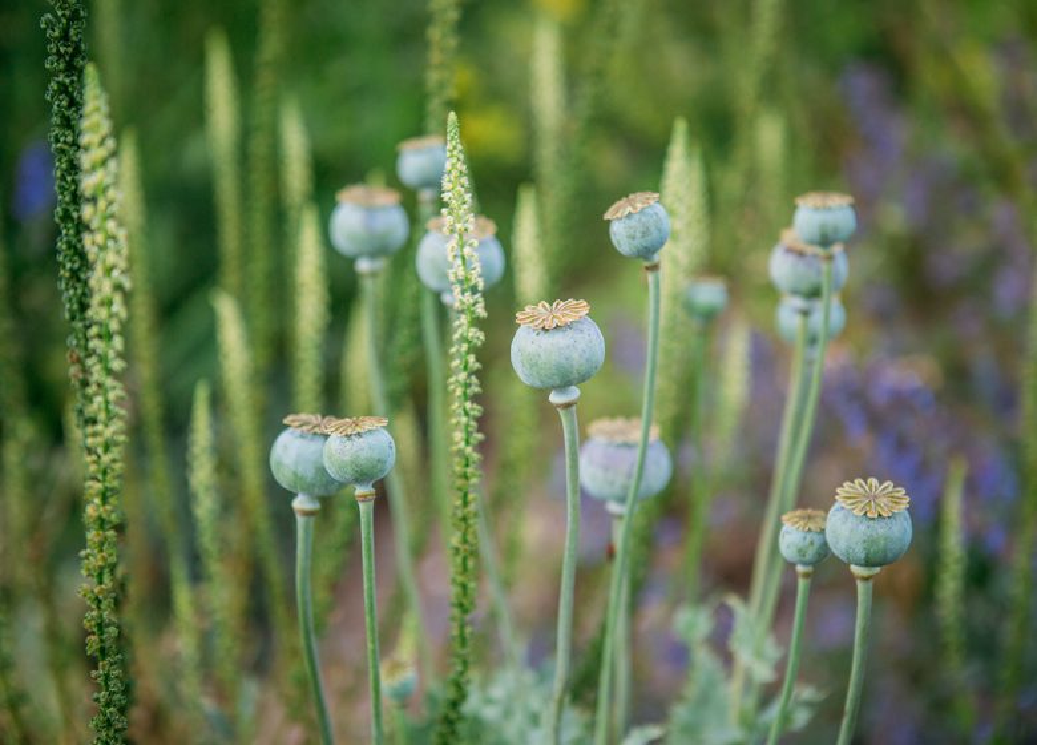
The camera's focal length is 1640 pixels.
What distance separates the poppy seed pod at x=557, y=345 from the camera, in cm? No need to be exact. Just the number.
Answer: 66
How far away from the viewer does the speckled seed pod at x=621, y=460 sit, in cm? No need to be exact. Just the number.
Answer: 78
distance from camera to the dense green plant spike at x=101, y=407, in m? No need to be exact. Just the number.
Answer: 0.69
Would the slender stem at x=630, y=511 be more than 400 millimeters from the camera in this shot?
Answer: Yes
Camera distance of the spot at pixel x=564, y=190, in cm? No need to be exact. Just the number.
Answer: 99
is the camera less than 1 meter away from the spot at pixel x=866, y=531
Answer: Yes
